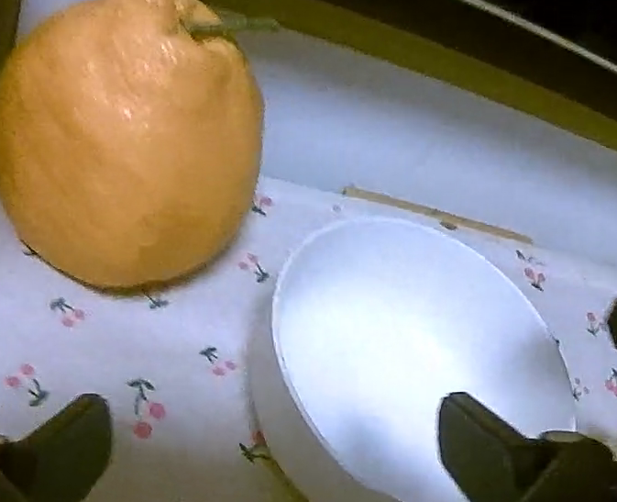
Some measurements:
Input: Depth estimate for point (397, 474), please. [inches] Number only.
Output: 8.9
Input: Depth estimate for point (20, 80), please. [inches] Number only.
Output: 7.4
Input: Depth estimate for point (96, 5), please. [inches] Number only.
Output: 7.3
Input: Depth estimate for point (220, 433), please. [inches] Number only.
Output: 8.3
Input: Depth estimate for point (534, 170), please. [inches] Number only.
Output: 13.4
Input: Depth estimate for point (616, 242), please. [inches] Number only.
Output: 15.2
